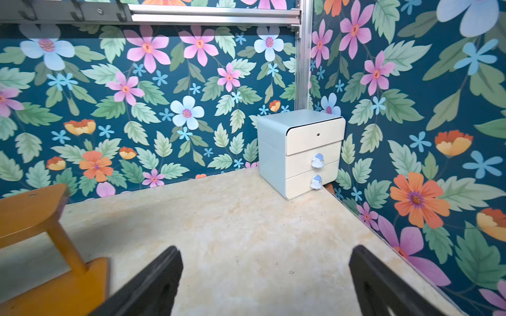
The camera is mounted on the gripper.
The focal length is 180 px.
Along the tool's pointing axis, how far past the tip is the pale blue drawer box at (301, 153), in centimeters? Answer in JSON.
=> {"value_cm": 28.7}
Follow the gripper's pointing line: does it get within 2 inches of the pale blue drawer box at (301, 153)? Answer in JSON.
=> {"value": false}
